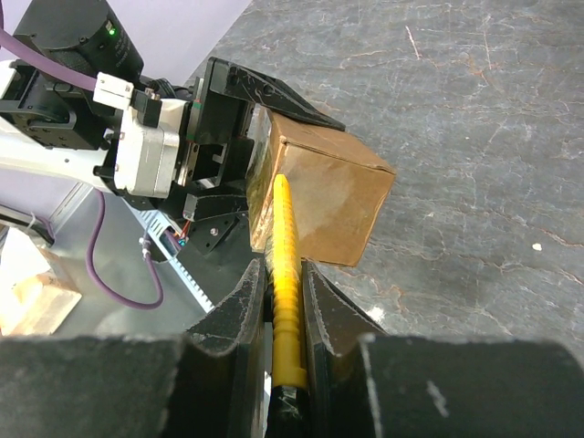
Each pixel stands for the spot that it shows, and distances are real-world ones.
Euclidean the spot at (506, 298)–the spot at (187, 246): 0.397 m
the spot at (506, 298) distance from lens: 0.316 m
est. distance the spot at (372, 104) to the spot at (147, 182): 0.341 m
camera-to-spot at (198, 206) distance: 0.270 m
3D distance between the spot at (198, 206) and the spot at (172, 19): 0.589 m
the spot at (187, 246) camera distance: 0.515 m
